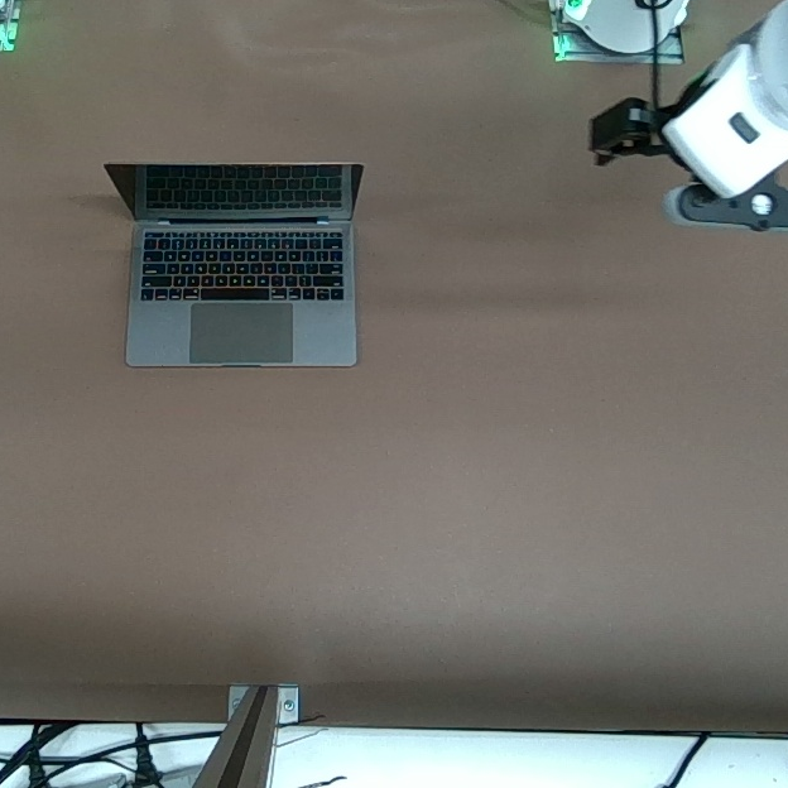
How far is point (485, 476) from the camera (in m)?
1.047
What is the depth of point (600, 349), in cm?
110.2
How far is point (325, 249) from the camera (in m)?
1.138
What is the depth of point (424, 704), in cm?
96.2
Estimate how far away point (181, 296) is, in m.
1.115
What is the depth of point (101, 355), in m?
1.099
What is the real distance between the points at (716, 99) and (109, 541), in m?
0.807
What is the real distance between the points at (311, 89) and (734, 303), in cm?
66.2
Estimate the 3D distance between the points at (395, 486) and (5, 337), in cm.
55.2
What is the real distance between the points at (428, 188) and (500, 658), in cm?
63.0
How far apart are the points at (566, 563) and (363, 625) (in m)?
0.262
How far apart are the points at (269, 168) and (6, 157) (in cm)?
38.2
